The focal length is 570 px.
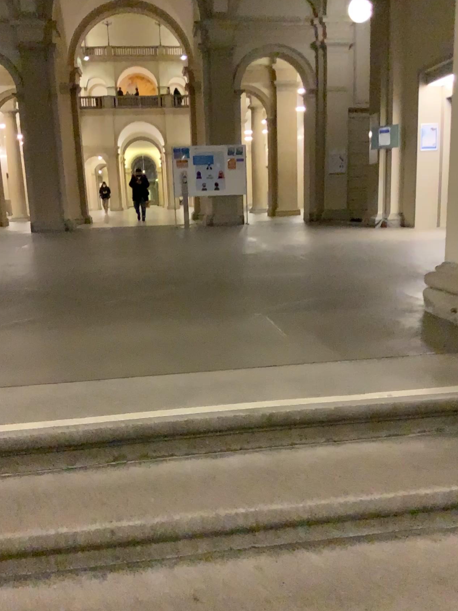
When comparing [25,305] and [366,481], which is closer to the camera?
[366,481]

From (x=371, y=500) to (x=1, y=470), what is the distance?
1.08 meters

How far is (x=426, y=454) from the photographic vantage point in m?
1.76

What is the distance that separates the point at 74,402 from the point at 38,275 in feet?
10.4

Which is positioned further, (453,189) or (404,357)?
(453,189)

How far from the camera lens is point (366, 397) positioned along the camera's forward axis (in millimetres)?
1870

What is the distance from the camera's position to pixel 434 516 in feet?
5.38

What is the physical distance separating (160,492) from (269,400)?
0.48 meters

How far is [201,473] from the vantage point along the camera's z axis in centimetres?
169

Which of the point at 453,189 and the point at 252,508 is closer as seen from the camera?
the point at 252,508

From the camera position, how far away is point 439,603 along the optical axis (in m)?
1.35

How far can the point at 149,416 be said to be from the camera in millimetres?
1782

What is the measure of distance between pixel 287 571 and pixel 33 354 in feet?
5.06

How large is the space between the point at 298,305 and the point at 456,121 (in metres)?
1.29

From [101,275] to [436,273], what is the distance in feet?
9.14

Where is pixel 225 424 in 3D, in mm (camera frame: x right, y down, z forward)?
(-10, 381, 1830)

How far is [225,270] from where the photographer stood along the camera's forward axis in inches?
193

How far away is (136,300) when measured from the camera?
3.79m

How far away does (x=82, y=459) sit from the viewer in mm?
1764

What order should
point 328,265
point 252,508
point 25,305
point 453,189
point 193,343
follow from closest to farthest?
point 252,508 < point 193,343 < point 453,189 < point 25,305 < point 328,265

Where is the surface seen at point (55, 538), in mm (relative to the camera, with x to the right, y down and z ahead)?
(-447, 599, 1466)

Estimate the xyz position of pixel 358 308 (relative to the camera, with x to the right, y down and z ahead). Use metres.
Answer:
(0.74, 0.02, 3.30)

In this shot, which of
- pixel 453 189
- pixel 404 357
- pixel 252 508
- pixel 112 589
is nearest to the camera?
pixel 112 589
